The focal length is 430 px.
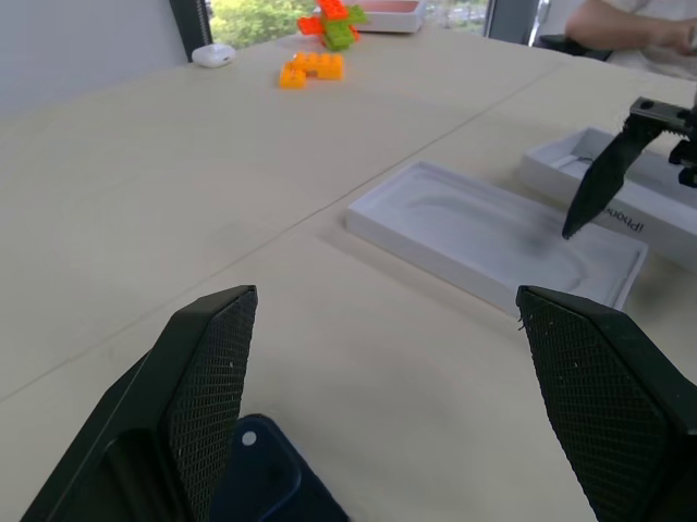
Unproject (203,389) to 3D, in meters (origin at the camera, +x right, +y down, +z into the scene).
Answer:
(-0.024, 0.020, 0.068)

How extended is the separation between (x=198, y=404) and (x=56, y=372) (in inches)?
7.99

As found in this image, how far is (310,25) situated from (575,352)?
646 mm

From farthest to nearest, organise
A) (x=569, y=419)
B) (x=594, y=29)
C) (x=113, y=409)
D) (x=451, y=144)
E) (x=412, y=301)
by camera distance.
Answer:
(x=594, y=29)
(x=451, y=144)
(x=412, y=301)
(x=569, y=419)
(x=113, y=409)

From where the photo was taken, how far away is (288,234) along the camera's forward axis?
301mm

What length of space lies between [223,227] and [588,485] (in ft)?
0.907

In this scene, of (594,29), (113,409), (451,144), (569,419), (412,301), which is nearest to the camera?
(113,409)

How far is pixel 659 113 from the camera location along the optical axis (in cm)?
23.7

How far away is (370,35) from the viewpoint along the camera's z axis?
68.5cm

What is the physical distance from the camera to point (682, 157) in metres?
0.245

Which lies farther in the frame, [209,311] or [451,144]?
[451,144]

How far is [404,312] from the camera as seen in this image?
0.248 meters

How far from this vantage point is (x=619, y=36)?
34.18 inches

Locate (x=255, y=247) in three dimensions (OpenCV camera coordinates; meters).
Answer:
(-0.065, -0.011, 0.291)

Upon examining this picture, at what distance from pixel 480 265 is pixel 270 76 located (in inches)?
16.01

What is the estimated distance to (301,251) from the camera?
28.8 centimetres

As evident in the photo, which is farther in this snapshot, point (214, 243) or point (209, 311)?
point (214, 243)

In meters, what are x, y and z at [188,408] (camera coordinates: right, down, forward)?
(-0.024, 0.022, 0.063)

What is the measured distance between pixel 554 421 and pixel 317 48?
649 millimetres

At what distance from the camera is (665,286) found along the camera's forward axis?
25.8 cm

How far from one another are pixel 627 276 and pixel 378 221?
159mm

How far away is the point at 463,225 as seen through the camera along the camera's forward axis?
0.305 meters

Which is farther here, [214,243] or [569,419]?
[214,243]
